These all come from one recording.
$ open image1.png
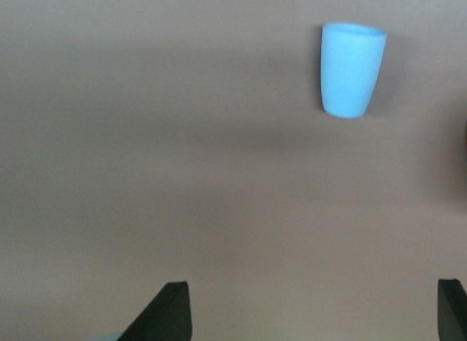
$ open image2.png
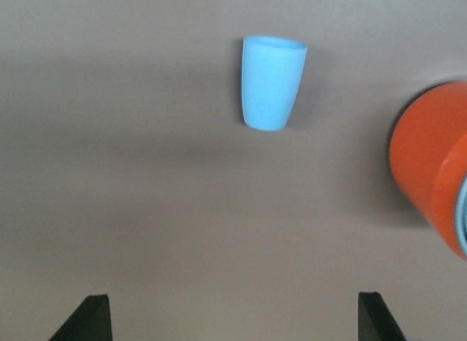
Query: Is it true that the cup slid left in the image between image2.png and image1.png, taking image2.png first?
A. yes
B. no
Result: B
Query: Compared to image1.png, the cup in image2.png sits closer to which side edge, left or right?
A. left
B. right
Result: A
